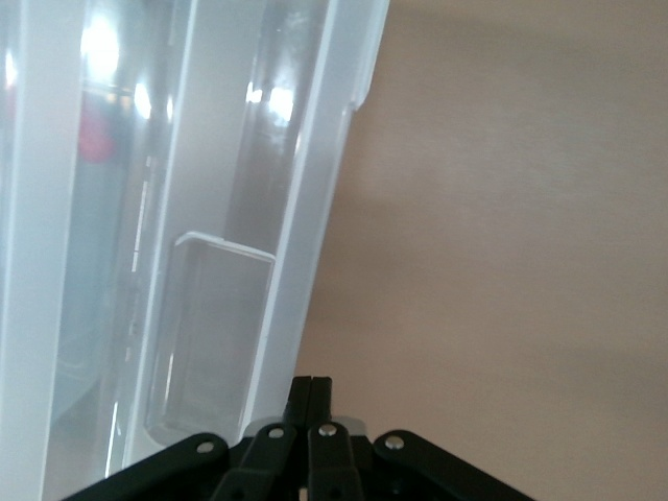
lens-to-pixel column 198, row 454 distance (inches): 4.1
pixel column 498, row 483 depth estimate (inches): 3.6
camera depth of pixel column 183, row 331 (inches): 9.6
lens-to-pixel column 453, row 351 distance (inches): 12.5
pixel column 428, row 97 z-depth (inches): 11.3
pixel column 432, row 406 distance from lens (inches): 12.9
